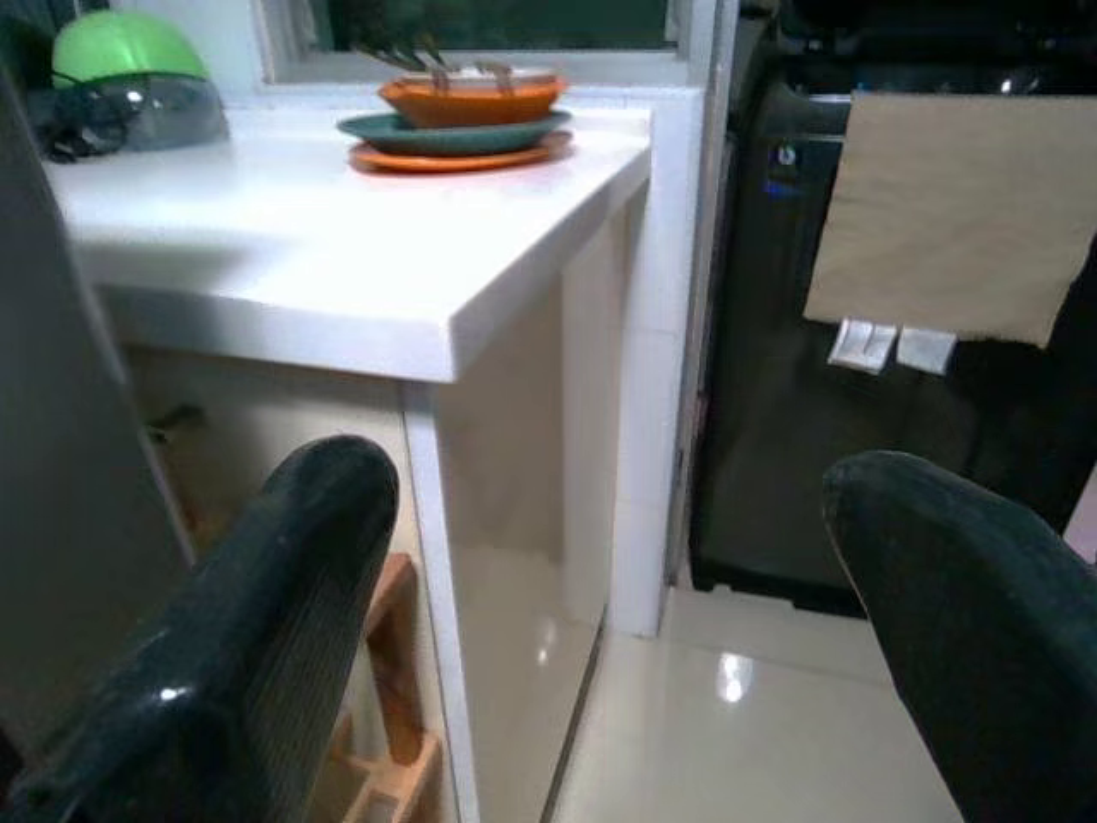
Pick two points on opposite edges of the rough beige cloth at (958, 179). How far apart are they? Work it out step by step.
Physical size: about 27.7 cm
Endpoints: (945, 330), (966, 96)
Apparent size = sqrt((966 - 945)^2 + (330 - 96)^2) = 235 px
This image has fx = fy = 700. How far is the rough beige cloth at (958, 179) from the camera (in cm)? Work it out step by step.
Distance = focal length * physical size / apparent size = 700 * 27.7 / 235 = 82.5 cm
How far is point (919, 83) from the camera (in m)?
0.891
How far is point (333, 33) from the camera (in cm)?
92.0
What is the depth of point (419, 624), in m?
0.453
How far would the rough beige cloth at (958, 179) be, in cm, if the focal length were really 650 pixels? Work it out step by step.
Distance = focal length * physical size / apparent size = 650 * 27.7 / 235 = 76.6 cm
